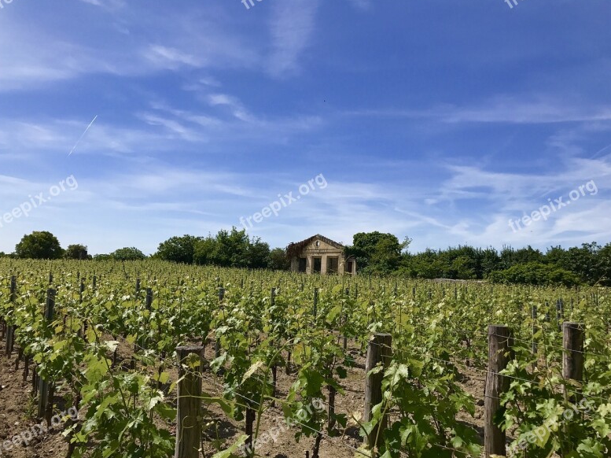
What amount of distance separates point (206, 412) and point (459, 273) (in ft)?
110

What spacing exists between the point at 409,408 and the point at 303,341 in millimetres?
1515

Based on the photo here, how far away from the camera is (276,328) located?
5809mm

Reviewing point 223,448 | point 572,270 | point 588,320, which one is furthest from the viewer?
point 572,270

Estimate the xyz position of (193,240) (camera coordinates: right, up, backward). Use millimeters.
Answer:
(-10845, -1138, -41090)

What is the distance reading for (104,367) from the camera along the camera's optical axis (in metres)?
2.68

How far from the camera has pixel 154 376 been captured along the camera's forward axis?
2.54 metres

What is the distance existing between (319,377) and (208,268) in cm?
2718

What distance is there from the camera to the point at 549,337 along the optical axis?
4729 mm

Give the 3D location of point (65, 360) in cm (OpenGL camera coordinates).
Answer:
(-211, -116, -372)

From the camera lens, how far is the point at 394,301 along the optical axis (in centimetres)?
733

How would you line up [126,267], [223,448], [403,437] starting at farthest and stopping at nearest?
[126,267]
[223,448]
[403,437]

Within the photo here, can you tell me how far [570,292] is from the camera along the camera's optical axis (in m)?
16.1

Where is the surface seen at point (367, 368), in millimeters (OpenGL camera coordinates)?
(390, -878, -2655)

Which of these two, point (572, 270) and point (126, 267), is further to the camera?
point (572, 270)

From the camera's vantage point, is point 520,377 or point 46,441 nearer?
point 520,377

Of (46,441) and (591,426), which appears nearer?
(591,426)

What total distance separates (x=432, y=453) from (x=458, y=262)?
32720 millimetres

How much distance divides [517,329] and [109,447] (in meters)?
5.75

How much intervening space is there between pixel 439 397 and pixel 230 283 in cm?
736

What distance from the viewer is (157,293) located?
6.72 metres

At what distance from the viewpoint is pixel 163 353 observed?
6384mm

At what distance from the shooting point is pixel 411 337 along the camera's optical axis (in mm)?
4889
